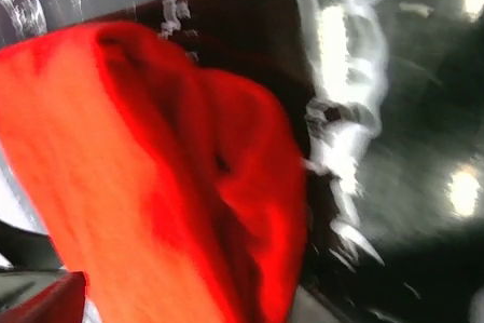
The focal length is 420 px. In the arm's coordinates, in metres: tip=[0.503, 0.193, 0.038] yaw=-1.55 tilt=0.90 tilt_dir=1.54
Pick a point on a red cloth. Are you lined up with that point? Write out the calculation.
Red cloth: pixel (155, 162)
Going straight down, the gripper lands at: (184, 276)
Gap right in the picture ≈ -0.005 m
Gap up in the picture ≈ 0.051 m
Picture right, in the arm's axes = (cos(yaw), sin(yaw)) = (cos(-1.55), sin(-1.55)) = (0.021, -1.000)
Picture up, in the arm's axes = (-sin(yaw), cos(yaw)) = (1.000, 0.021)
Move = gap right × picture right + gap up × picture up = -0.005 × (0.021, -1.000) + 0.051 × (1.000, 0.021) = (0.051, 0.006) m
New position = tip + move = (0.503, 0.193) + (0.051, 0.006) = (0.554, 0.199) m
Distance to move = √(0.051² + 0.006²) = 0.051 m
Lined up (within 0.02 m)? 0.051 ≥ 0.02, so no
